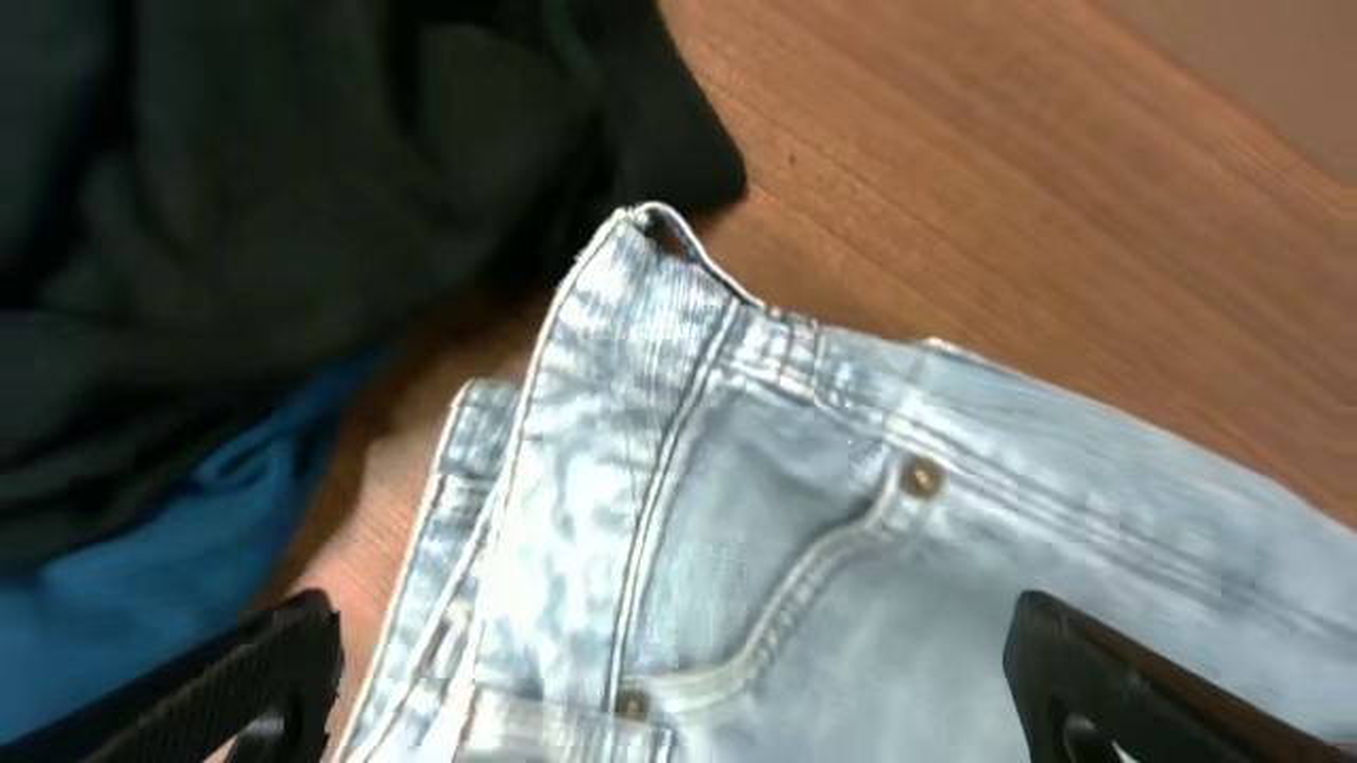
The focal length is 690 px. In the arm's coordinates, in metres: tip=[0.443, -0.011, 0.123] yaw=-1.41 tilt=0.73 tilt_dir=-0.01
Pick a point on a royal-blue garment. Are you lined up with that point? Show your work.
Royal-blue garment: at (130, 600)
Where the gripper would land if lowered vertically: (627, 598)
Offset right in the image ≈ -0.125 m
Offset up in the image ≈ -0.002 m
Image right, in the arm's axes = (cos(yaw), sin(yaw)) = (cos(-1.41), sin(-1.41)) = (0.160, -0.987)
Image up, in the arm's axes = (-sin(yaw), cos(yaw)) = (0.987, 0.160)
Move = offset right · image right + offset up · image up = -0.125 · (0.160, -0.987) + (-0.002) · (0.987, 0.160) = (-0.022, 0.123) m
New position = tip + move = (0.443, -0.011) + (-0.022, 0.123) = (0.421, 0.112) m
Length of the move = √((-0.022)² + 0.123²) = 0.125 m
Lined up (within 0.02 m)? 0.125 ≥ 0.02, so no
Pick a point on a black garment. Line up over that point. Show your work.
Black garment: at (289, 160)
Where the gripper would land if lowered vertically: (627, 598)
Offset right in the image ≈ -0.088 m
Offset up in the image ≈ 0.103 m
Image right, in the arm's axes = (cos(yaw), sin(yaw)) = (cos(-1.41), sin(-1.41)) = (0.160, -0.987)
Image up, in the arm's axes = (-sin(yaw), cos(yaw)) = (0.987, 0.160)
Move = offset right · image right + offset up · image up = -0.088 · (0.160, -0.987) + 0.103 · (0.987, 0.160) = (0.088, 0.103) m
New position = tip + move = (0.443, -0.011) + (0.088, 0.103) = (0.531, 0.092) m
Length of the move = √(0.088² + 0.103²) = 0.135 m
Lined up already (within 0.02 m)? 0.135 ≥ 0.02, so no
